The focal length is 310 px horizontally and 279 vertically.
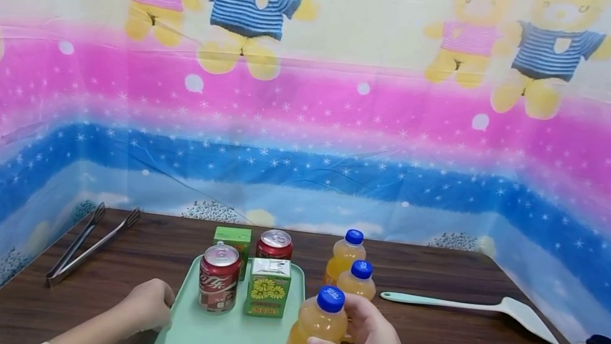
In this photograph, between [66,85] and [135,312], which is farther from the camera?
[66,85]

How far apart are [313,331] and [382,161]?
1.637ft

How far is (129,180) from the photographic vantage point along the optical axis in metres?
0.706

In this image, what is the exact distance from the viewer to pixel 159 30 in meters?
0.591

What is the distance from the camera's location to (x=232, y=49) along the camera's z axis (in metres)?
0.624

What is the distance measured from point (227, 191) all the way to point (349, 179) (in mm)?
300

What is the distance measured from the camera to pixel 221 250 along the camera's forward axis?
49.3 cm

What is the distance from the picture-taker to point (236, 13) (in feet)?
1.997

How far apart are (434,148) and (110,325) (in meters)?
0.713

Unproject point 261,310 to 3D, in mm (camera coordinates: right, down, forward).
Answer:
(-74, 254, 507)

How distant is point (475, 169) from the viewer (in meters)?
0.762

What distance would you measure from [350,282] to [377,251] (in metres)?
0.352

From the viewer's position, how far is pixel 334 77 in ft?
2.241

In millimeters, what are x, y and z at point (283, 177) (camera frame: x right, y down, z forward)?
(-55, 13, 750)

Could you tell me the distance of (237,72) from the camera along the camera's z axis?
0.644 metres

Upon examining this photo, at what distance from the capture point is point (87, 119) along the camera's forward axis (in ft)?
2.161

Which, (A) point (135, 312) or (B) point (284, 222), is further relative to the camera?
(B) point (284, 222)

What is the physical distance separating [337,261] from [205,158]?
0.389m

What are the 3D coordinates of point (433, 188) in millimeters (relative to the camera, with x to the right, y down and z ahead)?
(309, 44, 772)

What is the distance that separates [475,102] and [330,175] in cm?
36.2

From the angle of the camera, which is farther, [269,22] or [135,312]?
[269,22]

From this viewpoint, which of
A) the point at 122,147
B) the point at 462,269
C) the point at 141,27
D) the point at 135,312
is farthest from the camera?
the point at 462,269

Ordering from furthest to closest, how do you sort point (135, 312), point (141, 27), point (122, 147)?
point (122, 147) → point (141, 27) → point (135, 312)
